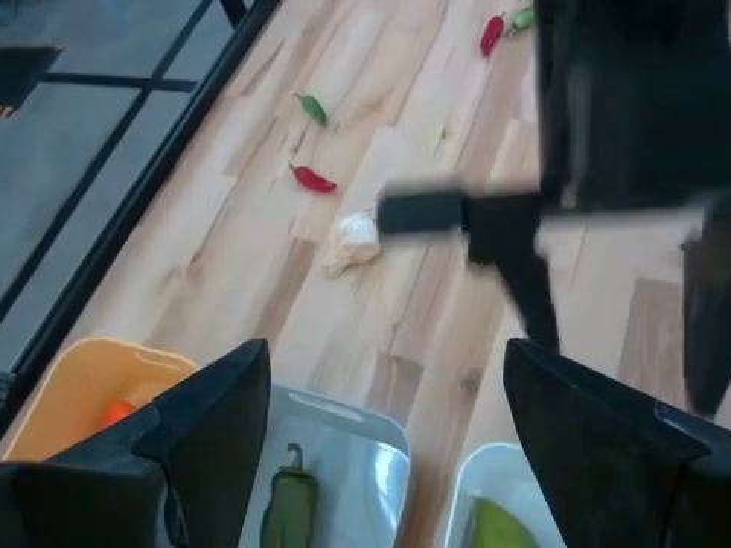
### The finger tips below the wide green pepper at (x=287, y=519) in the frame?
no

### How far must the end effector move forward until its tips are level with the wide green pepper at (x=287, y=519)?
16.4 cm

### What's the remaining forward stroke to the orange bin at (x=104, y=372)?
26.1 cm

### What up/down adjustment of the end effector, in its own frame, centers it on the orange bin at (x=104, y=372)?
15.7 cm down

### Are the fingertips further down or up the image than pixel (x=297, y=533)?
up

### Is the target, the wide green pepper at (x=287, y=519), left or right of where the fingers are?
left

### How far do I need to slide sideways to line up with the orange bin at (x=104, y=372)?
20.9 cm left

